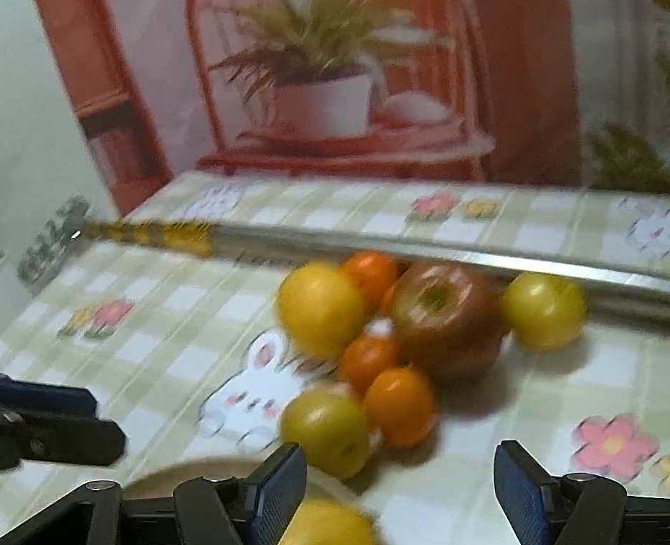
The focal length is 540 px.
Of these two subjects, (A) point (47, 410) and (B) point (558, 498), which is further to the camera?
(A) point (47, 410)

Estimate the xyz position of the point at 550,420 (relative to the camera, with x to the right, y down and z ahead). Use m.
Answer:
(0.110, 0.075, 0.252)

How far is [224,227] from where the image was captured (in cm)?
47.5

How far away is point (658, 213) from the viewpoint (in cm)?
37.8

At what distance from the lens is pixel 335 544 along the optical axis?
0.178 metres

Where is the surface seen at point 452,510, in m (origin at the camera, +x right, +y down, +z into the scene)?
(0.053, 0.110, 0.228)

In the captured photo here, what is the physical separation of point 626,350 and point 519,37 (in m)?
0.426

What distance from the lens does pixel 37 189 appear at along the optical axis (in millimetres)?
1331

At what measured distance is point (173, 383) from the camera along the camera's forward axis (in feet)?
1.175

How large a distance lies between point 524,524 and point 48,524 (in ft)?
0.300

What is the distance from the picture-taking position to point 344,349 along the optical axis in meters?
0.312

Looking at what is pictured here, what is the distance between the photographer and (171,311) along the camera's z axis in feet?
1.427

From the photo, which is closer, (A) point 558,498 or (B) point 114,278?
(A) point 558,498

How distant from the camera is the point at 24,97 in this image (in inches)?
47.74

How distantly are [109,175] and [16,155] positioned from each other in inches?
22.69

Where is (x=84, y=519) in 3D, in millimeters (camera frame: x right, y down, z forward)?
(-44, 40, 78)

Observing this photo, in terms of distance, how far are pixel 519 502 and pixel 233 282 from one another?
36.7cm

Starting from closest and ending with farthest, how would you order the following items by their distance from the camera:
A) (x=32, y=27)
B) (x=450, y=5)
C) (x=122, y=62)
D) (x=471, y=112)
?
1. (x=450, y=5)
2. (x=471, y=112)
3. (x=122, y=62)
4. (x=32, y=27)

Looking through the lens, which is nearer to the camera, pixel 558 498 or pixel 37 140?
pixel 558 498

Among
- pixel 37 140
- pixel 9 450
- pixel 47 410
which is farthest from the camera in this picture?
pixel 37 140

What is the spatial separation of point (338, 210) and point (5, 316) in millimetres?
1012

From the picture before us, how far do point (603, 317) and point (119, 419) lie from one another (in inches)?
12.84

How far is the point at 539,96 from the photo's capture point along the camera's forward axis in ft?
1.923
